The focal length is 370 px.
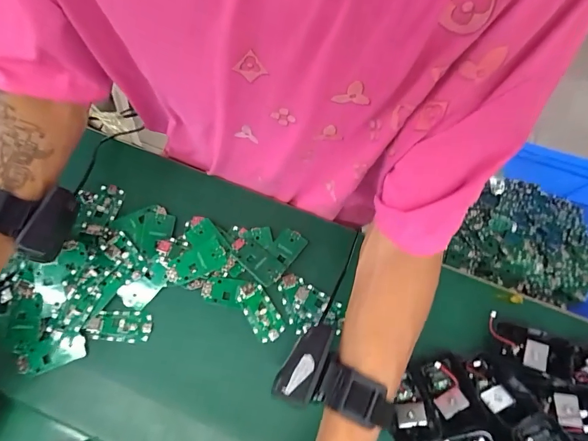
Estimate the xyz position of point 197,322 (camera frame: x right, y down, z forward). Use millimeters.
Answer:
(-107, 113, 415)

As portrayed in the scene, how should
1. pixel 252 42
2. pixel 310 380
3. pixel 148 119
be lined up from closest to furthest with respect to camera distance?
pixel 252 42, pixel 310 380, pixel 148 119

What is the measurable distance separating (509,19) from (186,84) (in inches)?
8.77

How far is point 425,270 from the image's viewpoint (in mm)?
318

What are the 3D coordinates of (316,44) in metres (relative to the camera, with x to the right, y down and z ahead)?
(0.014, -0.108, 0.228)

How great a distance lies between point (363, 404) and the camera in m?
0.283

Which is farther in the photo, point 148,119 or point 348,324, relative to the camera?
point 148,119

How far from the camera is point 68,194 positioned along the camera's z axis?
36.5cm

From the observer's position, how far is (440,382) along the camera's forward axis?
1.231 feet

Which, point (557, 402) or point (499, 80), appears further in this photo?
point (557, 402)

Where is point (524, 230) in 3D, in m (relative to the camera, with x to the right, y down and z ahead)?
(0.507, 0.022, 0.818)

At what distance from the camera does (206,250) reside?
406 millimetres

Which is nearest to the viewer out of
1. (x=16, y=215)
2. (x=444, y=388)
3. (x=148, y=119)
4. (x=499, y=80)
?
(x=499, y=80)

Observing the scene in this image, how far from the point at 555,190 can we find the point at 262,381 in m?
0.817

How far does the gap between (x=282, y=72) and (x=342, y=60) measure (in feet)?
0.146

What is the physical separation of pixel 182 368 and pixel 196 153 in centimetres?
23.7

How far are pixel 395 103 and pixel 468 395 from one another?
28.6cm

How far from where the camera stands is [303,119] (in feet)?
0.959

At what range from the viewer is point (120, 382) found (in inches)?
14.55

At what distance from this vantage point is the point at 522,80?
0.704ft

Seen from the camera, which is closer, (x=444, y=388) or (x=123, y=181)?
(x=444, y=388)

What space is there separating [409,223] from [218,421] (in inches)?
10.76

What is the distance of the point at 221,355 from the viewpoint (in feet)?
1.338
